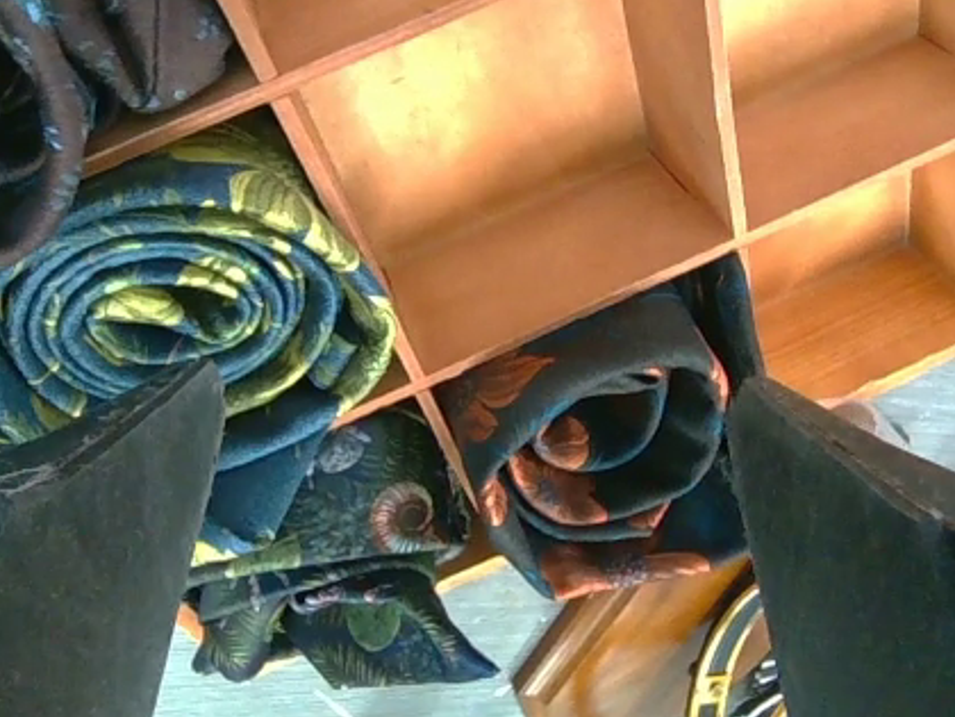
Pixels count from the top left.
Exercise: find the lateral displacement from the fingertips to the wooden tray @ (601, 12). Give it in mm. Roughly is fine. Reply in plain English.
About 30 millimeters right, I think.
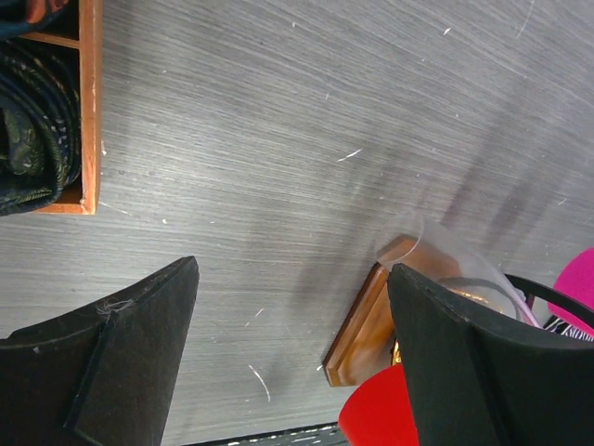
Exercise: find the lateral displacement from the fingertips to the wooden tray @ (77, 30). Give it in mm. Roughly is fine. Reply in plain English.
About 100 millimeters left, I think.
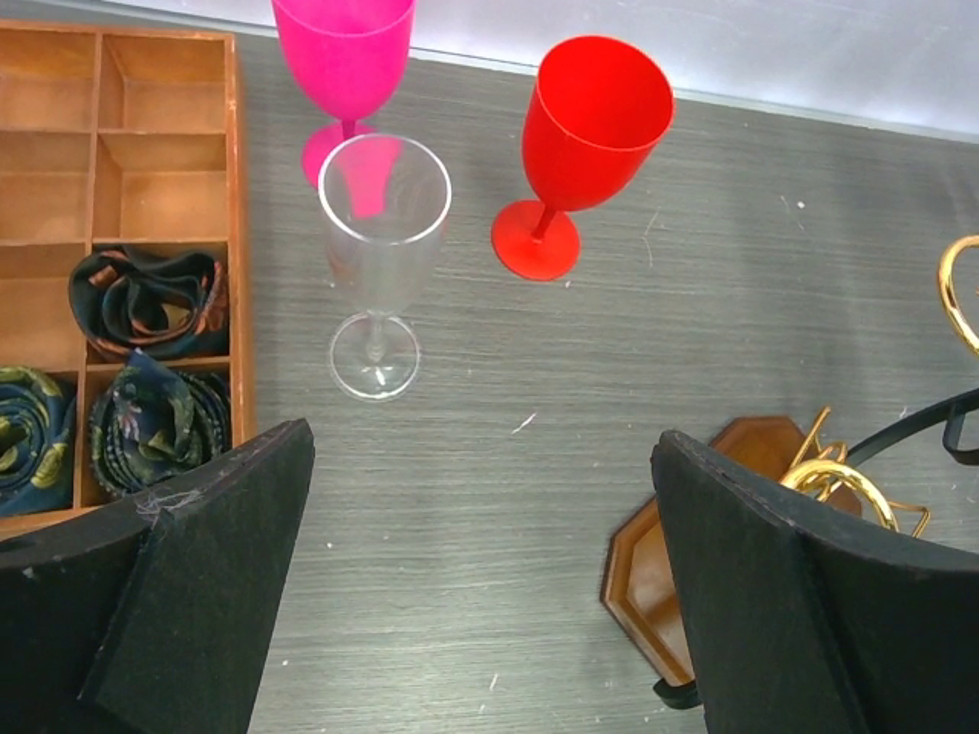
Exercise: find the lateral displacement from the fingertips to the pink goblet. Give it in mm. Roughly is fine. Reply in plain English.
About 78 millimeters left, I think.
